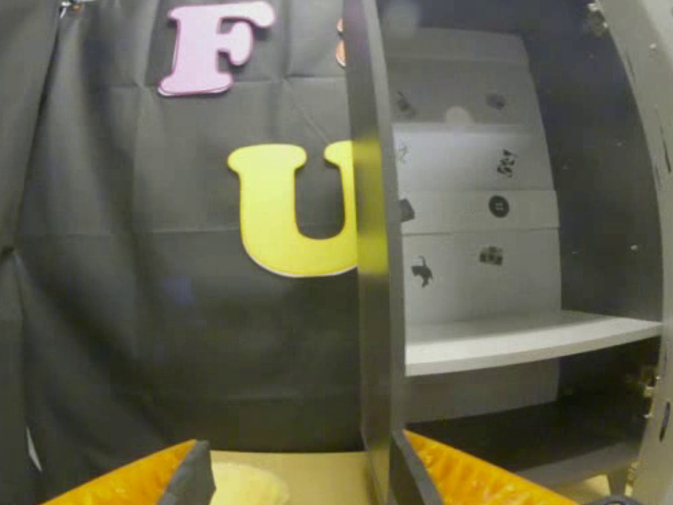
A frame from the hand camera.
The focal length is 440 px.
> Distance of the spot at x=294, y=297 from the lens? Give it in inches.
About 31.1in
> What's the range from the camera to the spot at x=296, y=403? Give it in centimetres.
About 78.8cm
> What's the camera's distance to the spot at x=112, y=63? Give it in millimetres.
About 828mm
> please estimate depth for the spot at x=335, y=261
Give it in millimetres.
About 791mm
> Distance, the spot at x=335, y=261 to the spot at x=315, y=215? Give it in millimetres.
About 108mm
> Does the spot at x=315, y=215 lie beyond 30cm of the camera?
Yes
